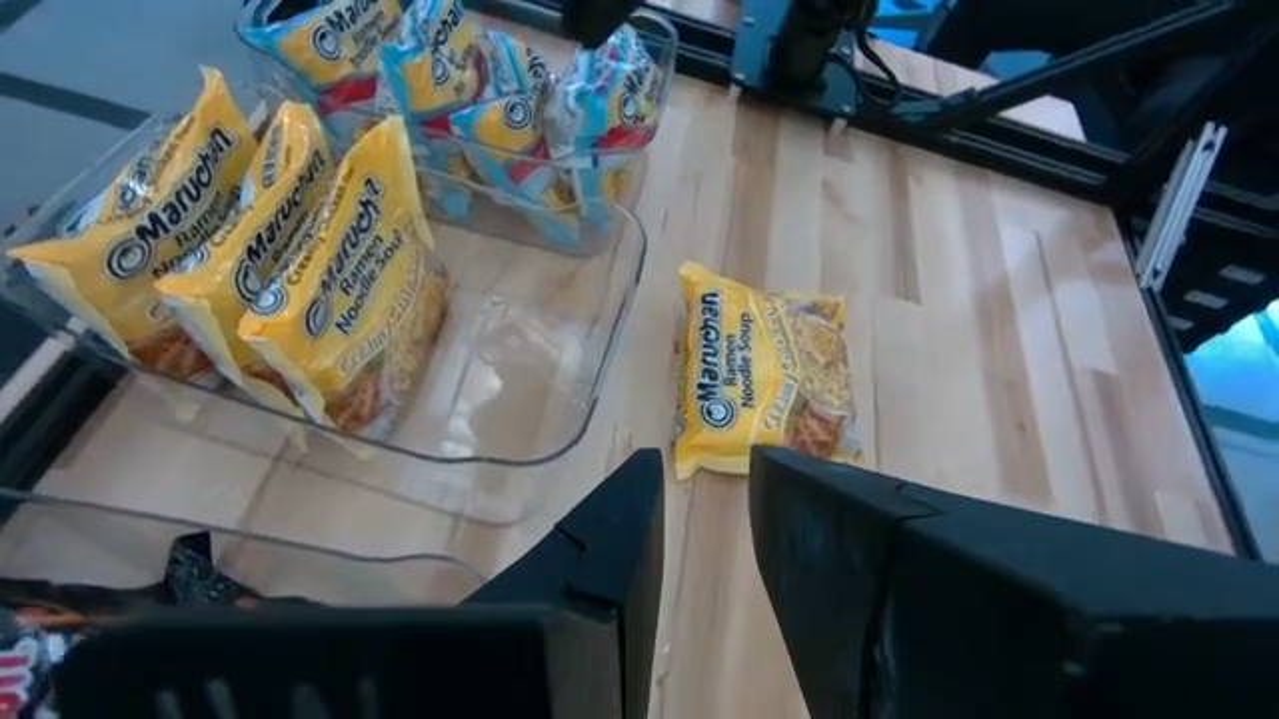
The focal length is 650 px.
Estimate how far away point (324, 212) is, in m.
0.306
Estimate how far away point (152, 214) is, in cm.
29.0
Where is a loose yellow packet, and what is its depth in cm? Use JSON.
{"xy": [770, 376], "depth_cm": 41.2}
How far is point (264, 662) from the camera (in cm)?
3.5
